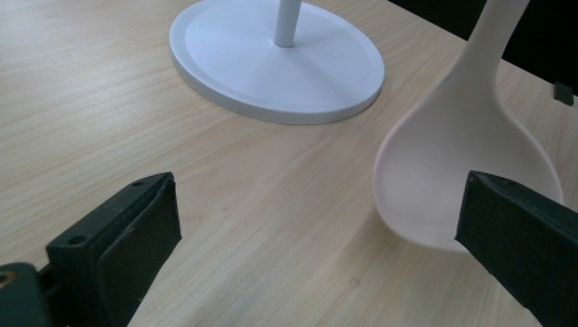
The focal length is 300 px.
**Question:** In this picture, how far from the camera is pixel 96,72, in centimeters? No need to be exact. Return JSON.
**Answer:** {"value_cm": 24}

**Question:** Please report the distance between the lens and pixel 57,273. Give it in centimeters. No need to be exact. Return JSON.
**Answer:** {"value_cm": 5}

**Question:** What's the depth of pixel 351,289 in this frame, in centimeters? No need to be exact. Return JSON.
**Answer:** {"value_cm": 16}

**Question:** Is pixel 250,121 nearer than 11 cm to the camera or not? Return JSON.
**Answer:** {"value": false}

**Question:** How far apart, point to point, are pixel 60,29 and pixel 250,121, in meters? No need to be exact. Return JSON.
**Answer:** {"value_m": 0.20}

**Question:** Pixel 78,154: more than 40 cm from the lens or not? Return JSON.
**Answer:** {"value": false}

